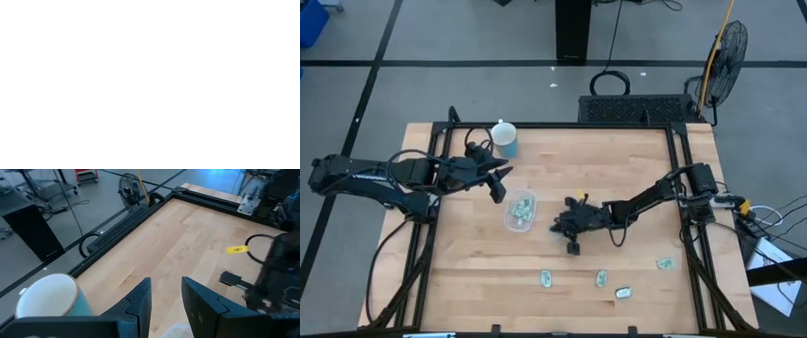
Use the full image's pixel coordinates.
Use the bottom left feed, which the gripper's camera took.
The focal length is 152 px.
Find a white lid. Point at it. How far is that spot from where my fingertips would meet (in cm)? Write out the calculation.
Where the fingertips would meet: pixel (165, 281), depth: about 11.0 cm
White lid: pixel (47, 298), depth: about 25.0 cm
Forward = object depth - fingertip depth = 25.0 - 11.0 = 14.0 cm
Right of the fingertips: about -18.2 cm
Down from the fingertips: about 5.3 cm
Distance = sqrt(forward^2 + right^2 + down^2) = sqrt(14.0^2 + (-18.2)^2 + 5.3^2) = 23.6 cm
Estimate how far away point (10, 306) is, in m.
1.358
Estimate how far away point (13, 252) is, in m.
1.840
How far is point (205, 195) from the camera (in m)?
0.712
